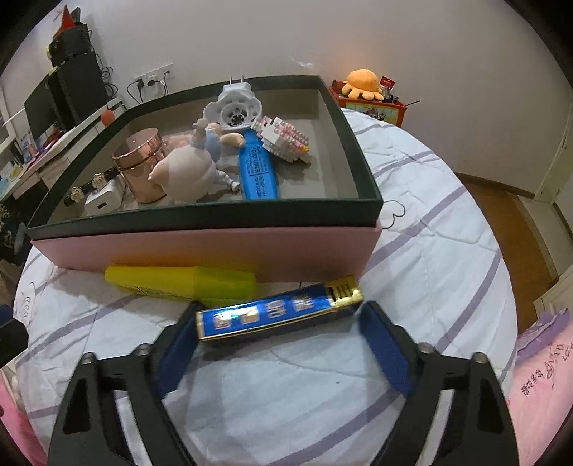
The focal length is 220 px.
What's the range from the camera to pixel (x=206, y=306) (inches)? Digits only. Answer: 4.3
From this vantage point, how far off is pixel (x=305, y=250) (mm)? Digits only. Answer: 98
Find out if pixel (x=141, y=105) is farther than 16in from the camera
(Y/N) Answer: N
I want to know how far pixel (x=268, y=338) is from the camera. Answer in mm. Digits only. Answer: 105
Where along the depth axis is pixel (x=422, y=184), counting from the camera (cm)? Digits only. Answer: 16.5
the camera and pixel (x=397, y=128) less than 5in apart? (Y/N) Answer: N
